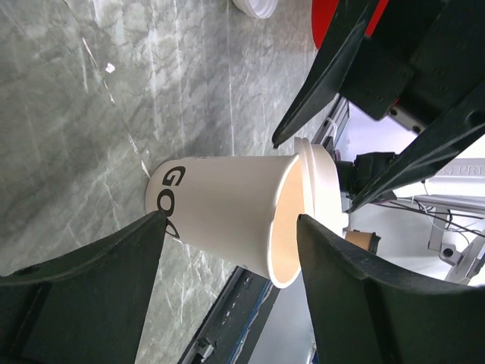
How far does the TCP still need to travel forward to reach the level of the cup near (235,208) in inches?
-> 0.7 in.
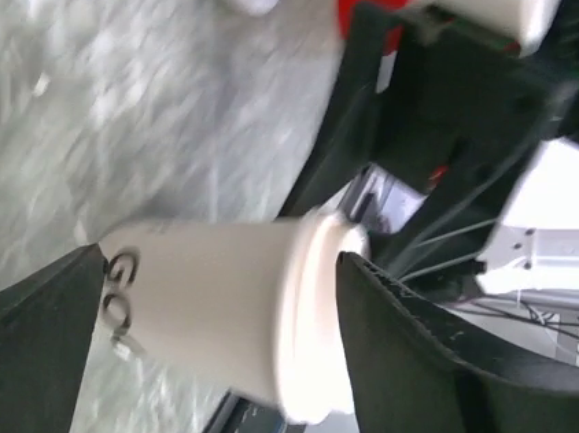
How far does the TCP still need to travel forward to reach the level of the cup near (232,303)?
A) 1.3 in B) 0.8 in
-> B
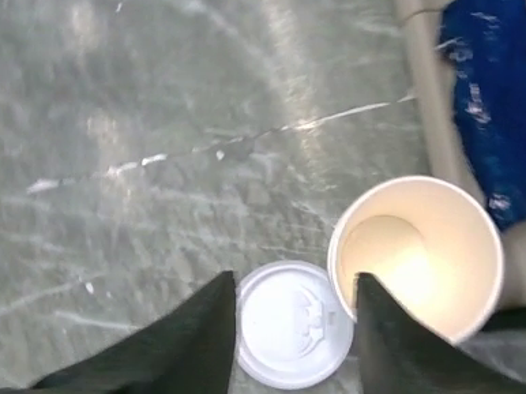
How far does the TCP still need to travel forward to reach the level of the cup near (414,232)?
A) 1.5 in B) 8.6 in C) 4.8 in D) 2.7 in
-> C
